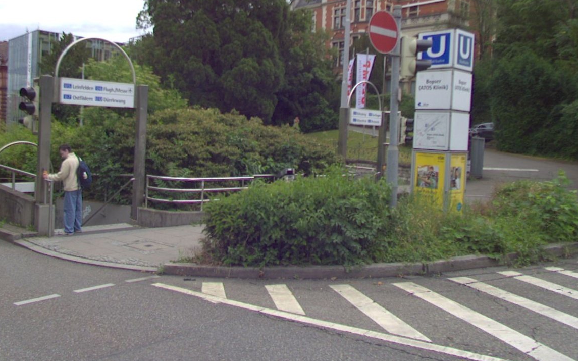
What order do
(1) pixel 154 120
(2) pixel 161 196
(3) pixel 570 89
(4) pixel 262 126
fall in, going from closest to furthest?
(2) pixel 161 196 < (1) pixel 154 120 < (4) pixel 262 126 < (3) pixel 570 89

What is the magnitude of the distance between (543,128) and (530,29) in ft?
59.1

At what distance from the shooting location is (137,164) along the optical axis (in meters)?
11.8

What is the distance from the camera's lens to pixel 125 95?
10.6m

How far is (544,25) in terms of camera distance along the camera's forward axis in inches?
1626

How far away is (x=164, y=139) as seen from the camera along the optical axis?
11765 millimetres

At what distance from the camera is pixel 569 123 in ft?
106

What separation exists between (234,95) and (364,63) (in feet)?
33.4

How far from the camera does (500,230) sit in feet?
24.2

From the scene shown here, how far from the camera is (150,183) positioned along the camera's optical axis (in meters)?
11.5

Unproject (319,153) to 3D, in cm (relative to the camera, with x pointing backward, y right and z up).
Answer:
(-1441, 82, 76)

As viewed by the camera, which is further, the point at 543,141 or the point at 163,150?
the point at 543,141

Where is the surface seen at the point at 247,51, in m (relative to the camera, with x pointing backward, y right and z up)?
(-35.13, -2.99, 8.88)

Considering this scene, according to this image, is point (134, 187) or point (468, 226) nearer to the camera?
point (468, 226)

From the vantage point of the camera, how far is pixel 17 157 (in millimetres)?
16452

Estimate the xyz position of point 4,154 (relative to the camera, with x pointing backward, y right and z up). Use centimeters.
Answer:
(-1620, -972, 84)

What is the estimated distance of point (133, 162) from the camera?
39.4 feet

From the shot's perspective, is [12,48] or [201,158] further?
[12,48]

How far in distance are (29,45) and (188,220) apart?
220 ft

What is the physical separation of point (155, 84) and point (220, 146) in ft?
9.98

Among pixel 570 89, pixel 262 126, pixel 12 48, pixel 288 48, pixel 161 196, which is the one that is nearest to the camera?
pixel 161 196

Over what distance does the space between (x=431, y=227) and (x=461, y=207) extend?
0.56 meters

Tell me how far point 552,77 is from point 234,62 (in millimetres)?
22009
